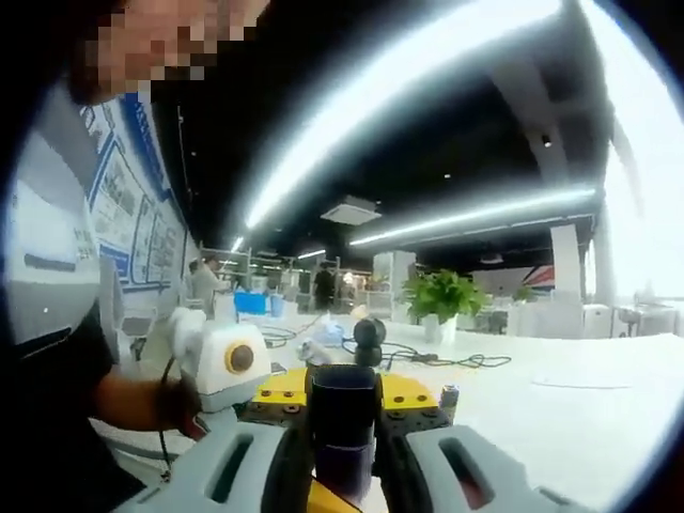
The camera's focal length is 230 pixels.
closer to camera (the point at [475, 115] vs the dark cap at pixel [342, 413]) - The dark cap at pixel [342, 413]
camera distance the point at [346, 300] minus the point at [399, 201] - 1.23 m
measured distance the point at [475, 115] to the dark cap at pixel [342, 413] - 2.66 m
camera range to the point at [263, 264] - 5.16 m
